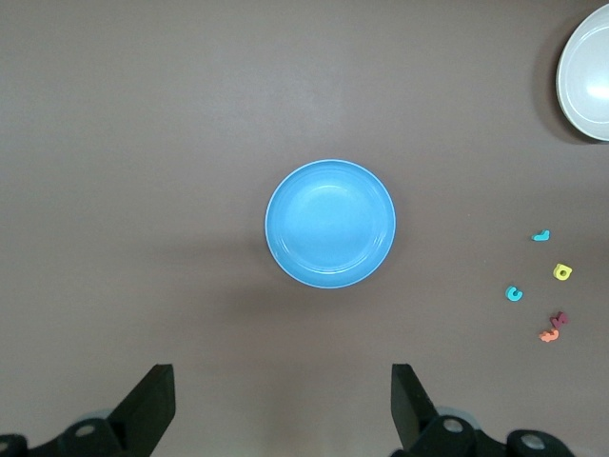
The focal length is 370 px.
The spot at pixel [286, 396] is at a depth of 63.3 cm.
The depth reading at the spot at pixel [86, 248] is 56.6 cm.
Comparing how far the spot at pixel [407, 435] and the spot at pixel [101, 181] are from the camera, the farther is the spot at pixel [101, 181].
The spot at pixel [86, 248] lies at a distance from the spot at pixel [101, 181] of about 10.7 cm.
